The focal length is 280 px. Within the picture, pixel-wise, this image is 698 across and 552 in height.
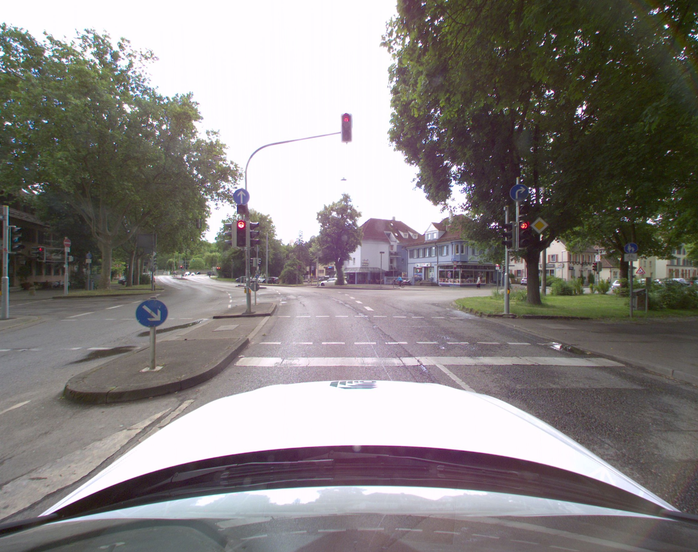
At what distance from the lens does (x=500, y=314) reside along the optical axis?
10.5m

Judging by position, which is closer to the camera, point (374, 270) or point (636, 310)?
point (636, 310)

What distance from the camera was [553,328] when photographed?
8.35 meters

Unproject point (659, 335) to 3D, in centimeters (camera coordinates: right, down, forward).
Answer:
(818, 154, 751)

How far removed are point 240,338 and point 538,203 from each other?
15.7 meters

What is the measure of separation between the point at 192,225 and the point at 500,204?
1328 inches

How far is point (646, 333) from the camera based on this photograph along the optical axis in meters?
7.87

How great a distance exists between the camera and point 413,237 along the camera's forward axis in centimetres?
6314

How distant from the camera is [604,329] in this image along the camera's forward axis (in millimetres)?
8349

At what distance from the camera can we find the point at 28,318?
415 inches

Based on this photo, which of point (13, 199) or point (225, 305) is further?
point (13, 199)

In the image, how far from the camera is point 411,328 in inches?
320

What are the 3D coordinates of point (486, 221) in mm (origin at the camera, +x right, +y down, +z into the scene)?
(7344, -2860, 15121)

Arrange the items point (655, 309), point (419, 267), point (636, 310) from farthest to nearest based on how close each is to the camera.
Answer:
point (419, 267)
point (655, 309)
point (636, 310)

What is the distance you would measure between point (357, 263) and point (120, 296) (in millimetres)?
41224

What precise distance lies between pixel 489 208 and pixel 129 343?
15.6m

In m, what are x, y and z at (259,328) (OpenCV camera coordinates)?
(-2.48, 1.41, 7.88)

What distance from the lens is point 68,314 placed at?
12.0 meters

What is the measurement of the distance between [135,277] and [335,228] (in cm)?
2865

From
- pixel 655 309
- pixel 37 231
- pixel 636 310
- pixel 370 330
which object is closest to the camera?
pixel 370 330

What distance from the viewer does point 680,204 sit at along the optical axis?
14.5m

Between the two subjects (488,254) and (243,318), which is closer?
(243,318)

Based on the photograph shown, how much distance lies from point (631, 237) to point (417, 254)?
3113 centimetres
